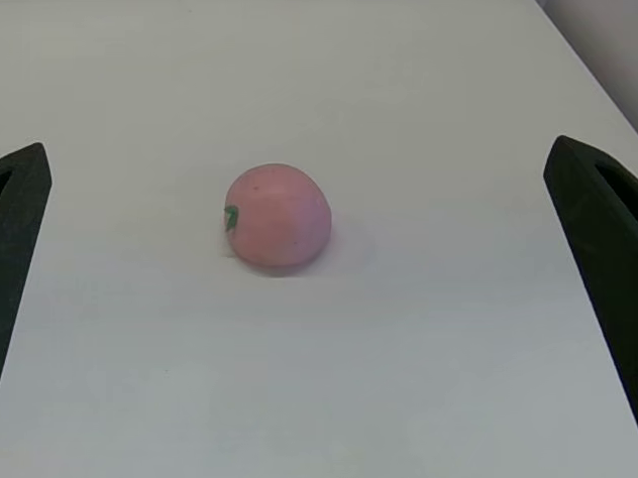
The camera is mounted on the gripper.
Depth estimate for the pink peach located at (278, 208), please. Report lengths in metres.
0.343 m
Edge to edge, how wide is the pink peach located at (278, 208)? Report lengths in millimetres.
57 mm
